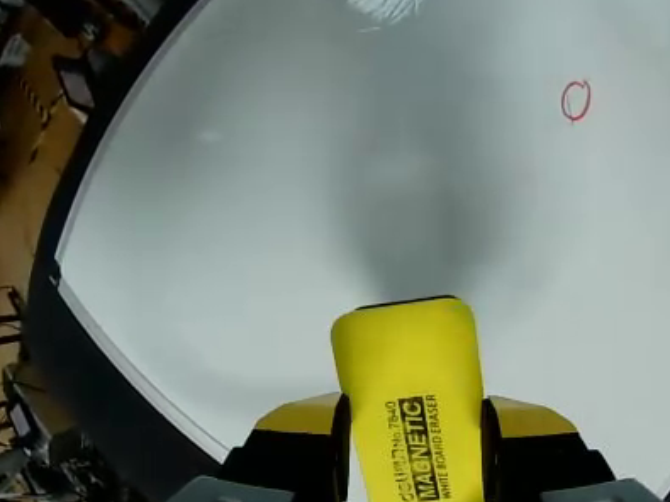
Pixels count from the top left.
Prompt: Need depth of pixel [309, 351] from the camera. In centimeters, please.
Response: Roughly 21.7cm.

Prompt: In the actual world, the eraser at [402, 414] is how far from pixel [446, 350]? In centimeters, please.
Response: I'd say 2.5cm.

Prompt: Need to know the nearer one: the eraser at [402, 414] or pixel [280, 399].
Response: The eraser at [402, 414].

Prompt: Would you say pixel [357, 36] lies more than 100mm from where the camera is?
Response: yes

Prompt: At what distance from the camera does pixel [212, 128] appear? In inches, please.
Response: The camera is 9.3in from pixel [212, 128].

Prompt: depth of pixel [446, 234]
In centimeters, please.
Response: Looks like 20.1cm.

